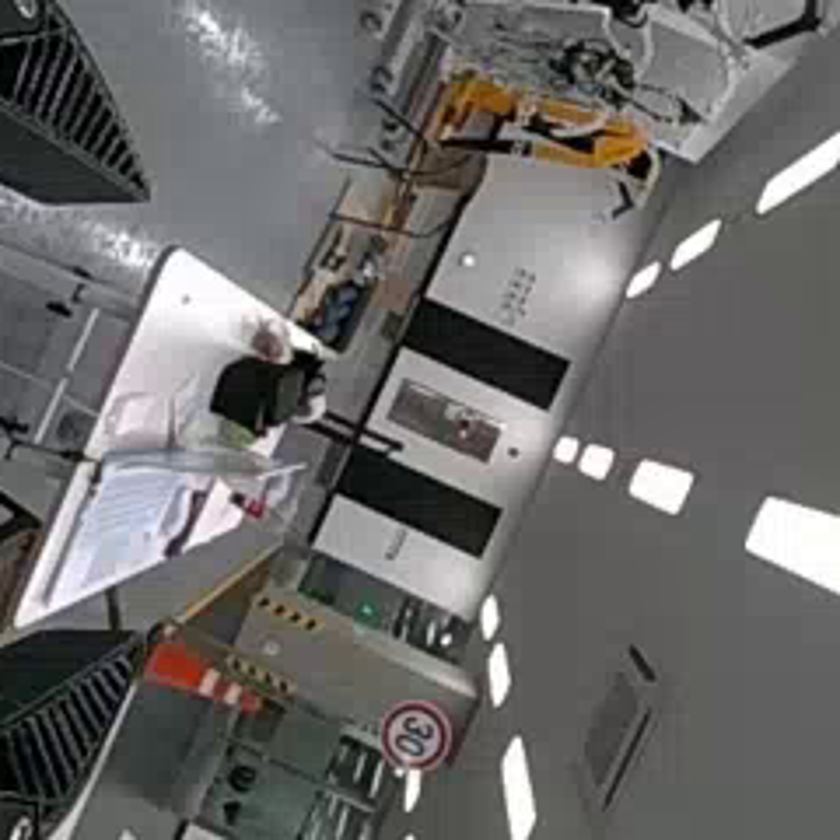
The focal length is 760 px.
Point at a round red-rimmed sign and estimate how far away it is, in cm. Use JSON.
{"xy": [414, 726], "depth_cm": 503.5}
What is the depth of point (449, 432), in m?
9.682
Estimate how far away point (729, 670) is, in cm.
323.5
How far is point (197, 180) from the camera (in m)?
2.759
